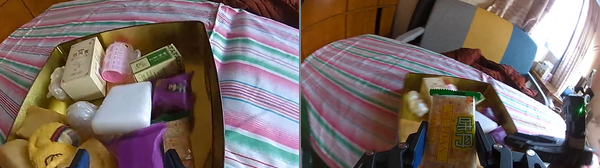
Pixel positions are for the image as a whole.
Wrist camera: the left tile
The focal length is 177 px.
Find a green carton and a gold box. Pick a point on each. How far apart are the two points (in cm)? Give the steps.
Green carton: at (156, 63), depth ≈ 23.1 cm
Gold box: at (216, 88), depth ≈ 16.5 cm
Difference across the image ≈ 6.7 cm
Depth difference = 23.1 − 16.5 = 6.6 cm
Total distance = √(difference across the image² + depth difference²) = √(6.7² + 6.6²) = 9.4 cm
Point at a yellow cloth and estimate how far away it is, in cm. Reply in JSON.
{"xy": [50, 151], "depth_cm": 17.4}
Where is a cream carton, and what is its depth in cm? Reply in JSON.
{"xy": [84, 68], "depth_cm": 24.2}
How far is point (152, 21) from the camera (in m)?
0.344
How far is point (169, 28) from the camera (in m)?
0.245
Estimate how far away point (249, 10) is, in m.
0.317
